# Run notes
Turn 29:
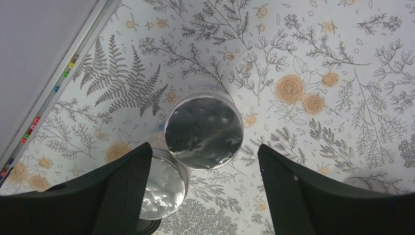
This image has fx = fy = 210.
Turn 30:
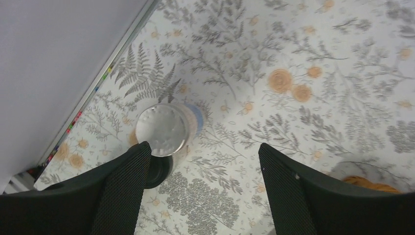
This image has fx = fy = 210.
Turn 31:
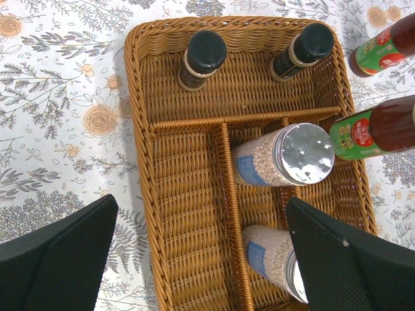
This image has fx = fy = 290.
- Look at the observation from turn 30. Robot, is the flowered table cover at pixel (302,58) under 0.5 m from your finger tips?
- yep
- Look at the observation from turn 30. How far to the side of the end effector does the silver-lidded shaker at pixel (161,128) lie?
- Roughly 0.047 m to the left for the silver-lidded shaker at pixel (161,128).
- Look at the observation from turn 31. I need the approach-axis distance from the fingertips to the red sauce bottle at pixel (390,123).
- Roughly 0.115 m.
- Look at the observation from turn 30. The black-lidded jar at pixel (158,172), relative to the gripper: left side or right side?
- Confirmed: left.
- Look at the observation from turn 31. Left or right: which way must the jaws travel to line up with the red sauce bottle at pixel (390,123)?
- I'd say right.
